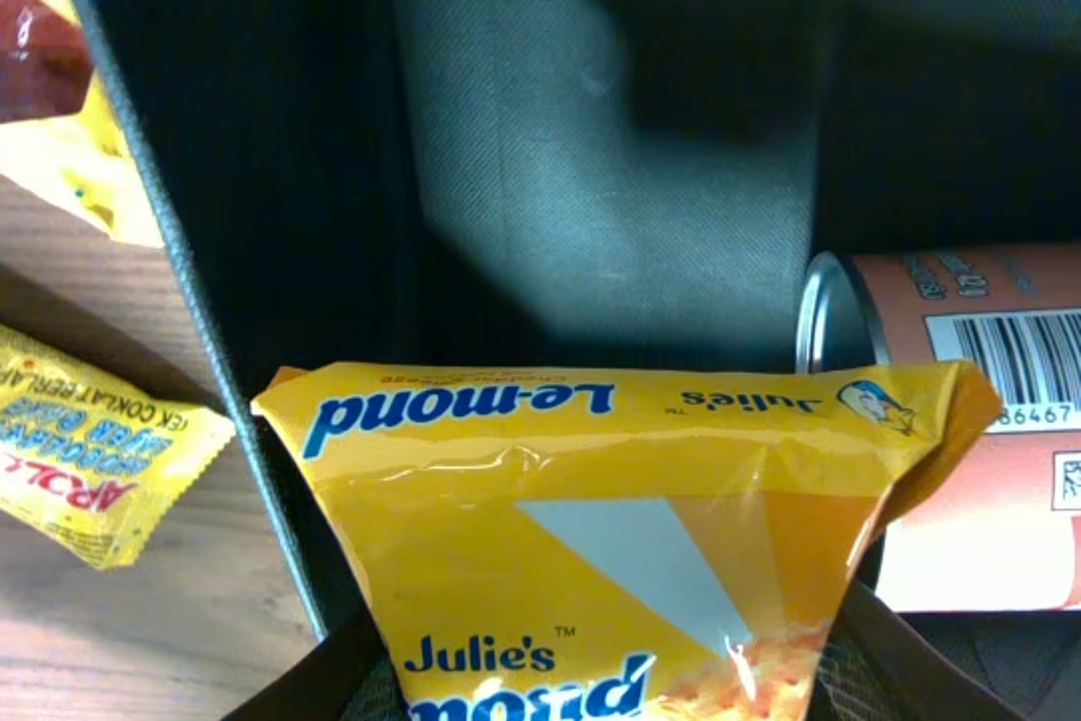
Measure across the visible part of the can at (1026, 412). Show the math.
Actual span ≈ 5.9 cm
Edge pixels: (1025, 245), (1029, 607)
Apparent span = √((1029 - 1025)² + (607 - 245)²) = 362 px
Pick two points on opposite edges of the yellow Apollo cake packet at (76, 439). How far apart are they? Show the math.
Actual span ≈ 4.2 cm
Edge pixels: (40, 529), (104, 373)
Apparent span = √((104 - 40)² + (529 - 373)²) = 169 px
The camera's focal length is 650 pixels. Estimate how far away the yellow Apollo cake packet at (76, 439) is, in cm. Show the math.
Distance from the camera = focal length · actual span / apparent span = 650 · 4.2 / 169 = 16.2 cm
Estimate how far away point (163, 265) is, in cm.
15.7
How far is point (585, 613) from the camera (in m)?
0.06
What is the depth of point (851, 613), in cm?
7.0
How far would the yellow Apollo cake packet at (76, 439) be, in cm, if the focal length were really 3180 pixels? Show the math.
Distance from the camera = focal length · actual span / apparent span = 3180 · 4.2 / 169 = 79.0 cm
